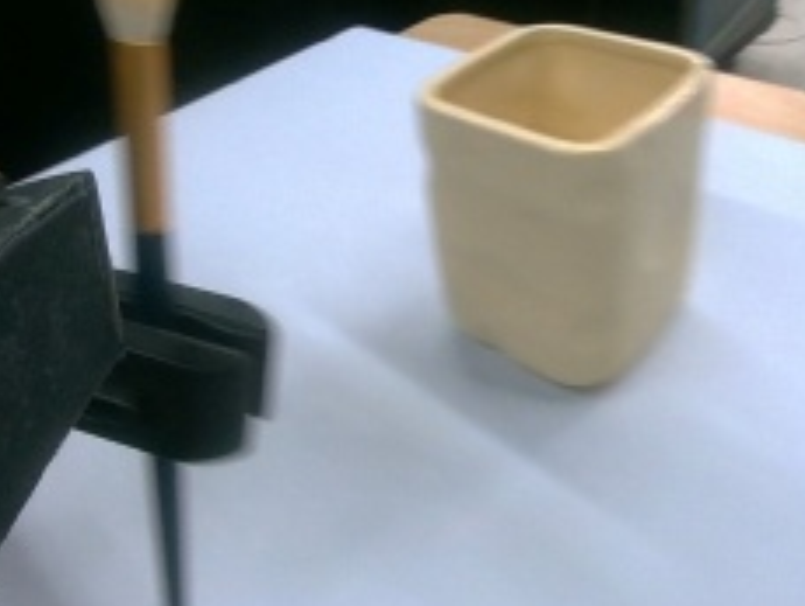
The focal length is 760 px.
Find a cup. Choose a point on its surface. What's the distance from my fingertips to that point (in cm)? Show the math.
Where the fingertips would meet: pixel (496, 261), depth: about 11.2 cm
Cup: pixel (568, 201), depth: about 23.5 cm
Forward = object depth - fingertip depth = 23.5 - 11.2 = 12.3 cm
Right of the fingertips: about 3.2 cm
Down from the fingertips: about -1.1 cm
Straight-line distance = sqrt(forward^2 + right^2 + down^2) = sqrt(12.3^2 + 3.2^2 + (-1.1)^2) = 12.8 cm
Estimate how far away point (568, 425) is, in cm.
28.2
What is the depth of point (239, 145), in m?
0.486
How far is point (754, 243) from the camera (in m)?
0.355
